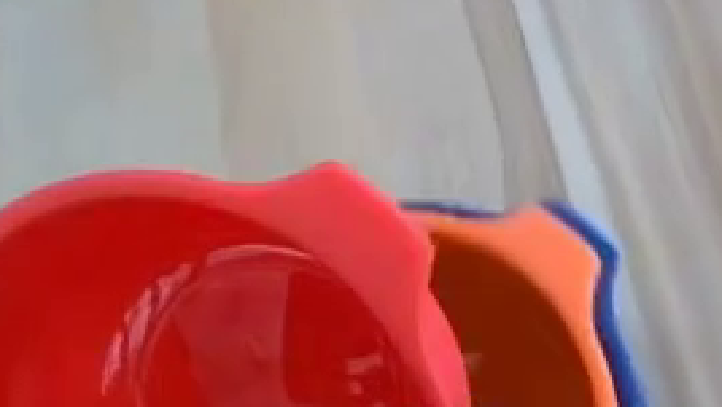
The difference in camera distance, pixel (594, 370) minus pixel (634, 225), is -6.3 cm.
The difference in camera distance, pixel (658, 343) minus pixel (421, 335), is 8.6 cm.
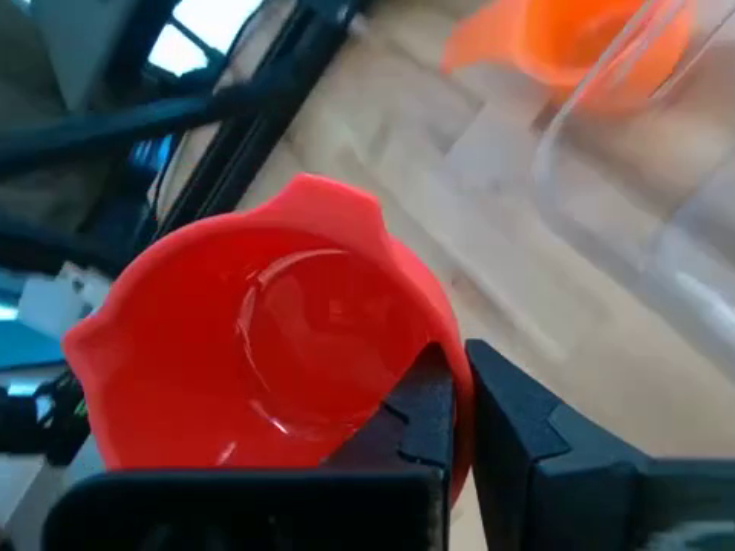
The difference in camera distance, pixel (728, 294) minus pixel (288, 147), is -25.9 cm.
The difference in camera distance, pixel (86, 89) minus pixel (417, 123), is 35.9 cm.
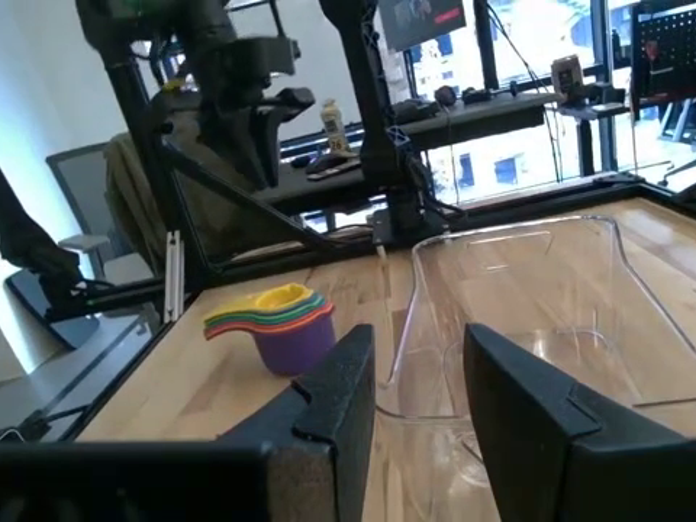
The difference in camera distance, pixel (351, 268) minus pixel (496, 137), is -39.0 cm.
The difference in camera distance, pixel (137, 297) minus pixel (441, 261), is 16.5 cm.
